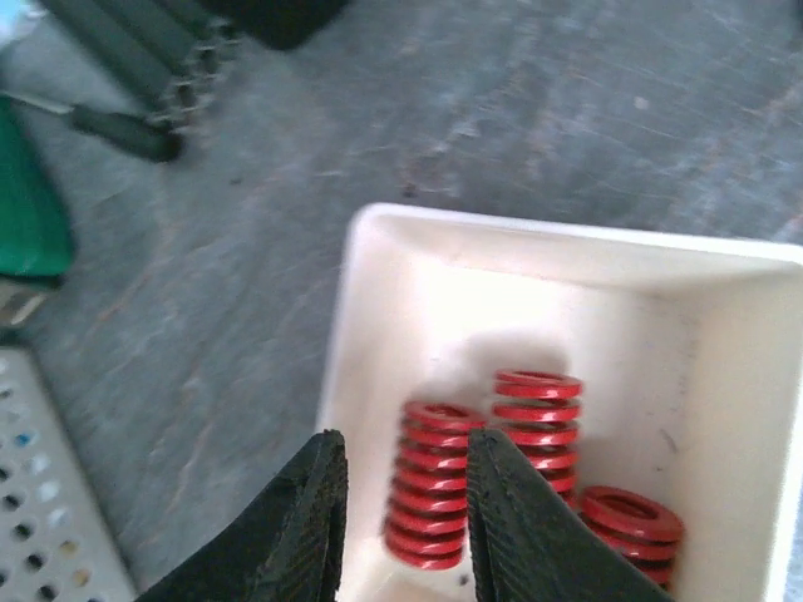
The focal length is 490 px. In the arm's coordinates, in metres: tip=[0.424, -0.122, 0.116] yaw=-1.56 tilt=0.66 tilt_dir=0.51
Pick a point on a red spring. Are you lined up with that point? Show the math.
Red spring: pixel (645, 532)
Where the gripper would land if lowered straight down: (507, 423)
Gap right in the picture ~ 0.046 m
Gap up in the picture ~ -0.027 m
Picture right, in the arm's axes = (cos(yaw), sin(yaw)) = (cos(-1.56), sin(-1.56)) = (0.011, -1.000)
Picture up, in the arm's axes = (-sin(yaw), cos(yaw)) = (1.000, 0.011)
Move = gap right * picture right + gap up * picture up = 0.046 * (0.011, -1.000) + (-0.027) * (1.000, 0.011) = (-0.026, -0.046) m
New position = tip + move = (0.424, -0.122) + (-0.026, -0.046) = (0.398, -0.168) m
Length of the move = sqrt((-0.026)**2 + (-0.046)**2) = 0.053 m
Lined up (within 0.02 m)? 0.053 >= 0.02, so no
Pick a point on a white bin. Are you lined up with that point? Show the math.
White bin: pixel (679, 329)
Where the gripper would land if lowered straight down: (507, 423)
Gap right in the picture ~ 0.062 m
Gap up in the picture ~ 0.034 m
Picture right, in the arm's axes = (cos(yaw), sin(yaw)) = (cos(-1.56), sin(-1.56)) = (0.011, -1.000)
Picture up, in the arm's axes = (-sin(yaw), cos(yaw)) = (1.000, 0.011)
Move = gap right * picture right + gap up * picture up = 0.062 * (0.011, -1.000) + 0.034 * (1.000, 0.011) = (0.035, -0.062) m
New position = tip + move = (0.424, -0.122) + (0.035, -0.062) = (0.459, -0.184) m
Length of the move = sqrt(0.035**2 + (-0.062)**2) = 0.071 m
Lined up (within 0.02 m)? 0.071 >= 0.02, so no
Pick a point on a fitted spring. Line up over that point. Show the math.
Fitted spring: pixel (424, 521)
Where the gripper would land if lowered straight down: (507, 423)
Gap right in the picture ~ -0.022 m
Gap up in the picture ~ -0.030 m
Picture right, in the arm's axes = (cos(yaw), sin(yaw)) = (cos(-1.56), sin(-1.56)) = (0.011, -1.000)
Picture up, in the arm's axes = (-sin(yaw), cos(yaw)) = (1.000, 0.011)
Move = gap right * picture right + gap up * picture up = -0.022 * (0.011, -1.000) + (-0.030) * (1.000, 0.011) = (-0.030, 0.022) m
New position = tip + move = (0.424, -0.122) + (-0.030, 0.022) = (0.394, -0.100) m
Length of the move = sqrt((-0.030)**2 + 0.022**2) = 0.037 m
Lined up to begin with (within 0.02 m)? 0.037 >= 0.02, so no
